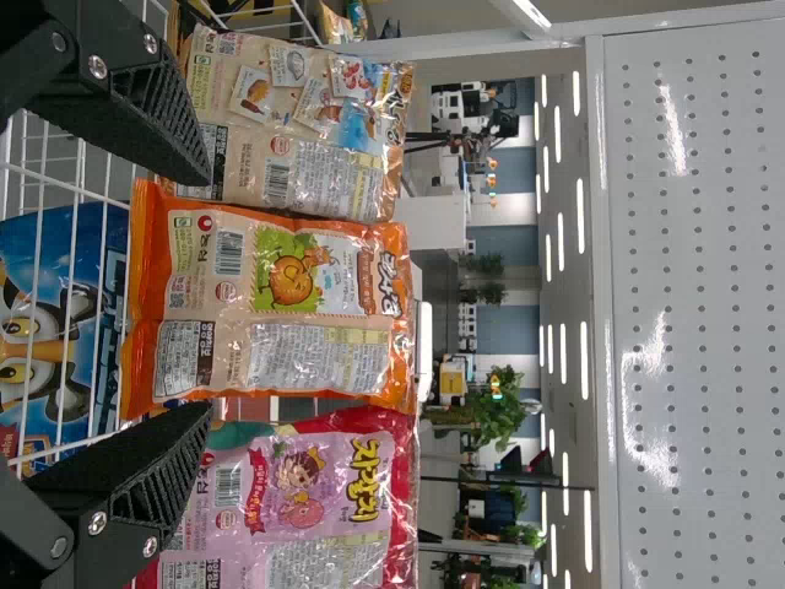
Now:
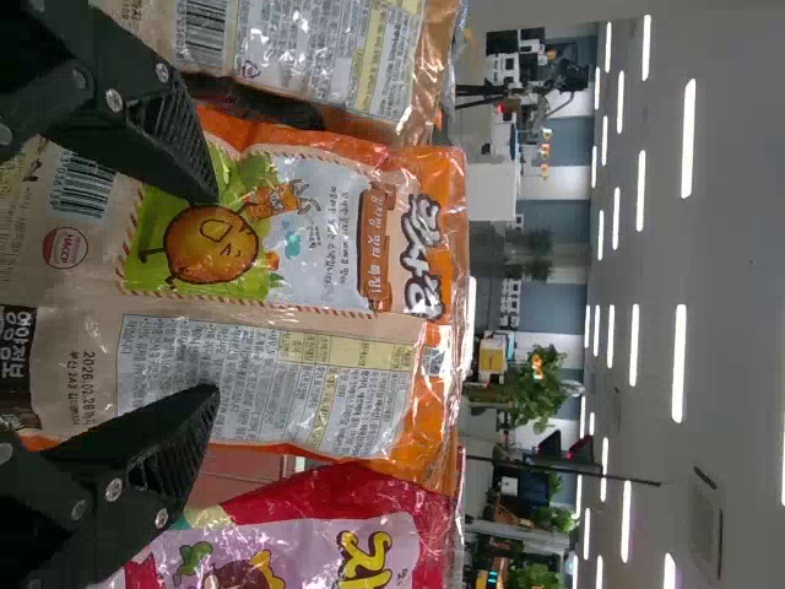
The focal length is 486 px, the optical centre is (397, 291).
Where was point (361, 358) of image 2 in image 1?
[363, 339]
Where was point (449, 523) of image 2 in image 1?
[410, 434]
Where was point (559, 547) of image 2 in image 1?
[525, 559]
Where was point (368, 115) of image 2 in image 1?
[357, 221]
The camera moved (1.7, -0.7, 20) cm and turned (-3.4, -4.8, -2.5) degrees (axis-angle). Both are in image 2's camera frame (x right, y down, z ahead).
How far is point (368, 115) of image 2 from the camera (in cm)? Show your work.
Same point in image 1: (357, 221)
Lens distortion: small
With the camera's turn undone = (357, 221) rotated by (3.4, 4.8, 2.5) degrees = (401, 191)
Disparity in y = 191 - 115 = 76 px
Pixels from centre = 191 - 291 = -100 px
Depth = (focal length * move down - pixels from centre * move ahead) / disparity = (486 * (-0.7) - (-100) * 20) / 76 = (-340.2 - (-2000)) / 76 = 1659.8 / 76 = 21.8 cm
